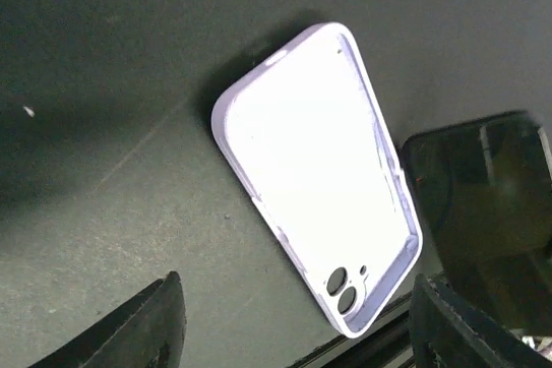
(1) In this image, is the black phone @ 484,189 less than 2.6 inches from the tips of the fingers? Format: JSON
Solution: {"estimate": false}
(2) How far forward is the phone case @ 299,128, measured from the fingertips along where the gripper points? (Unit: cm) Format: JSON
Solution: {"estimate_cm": 9.0}
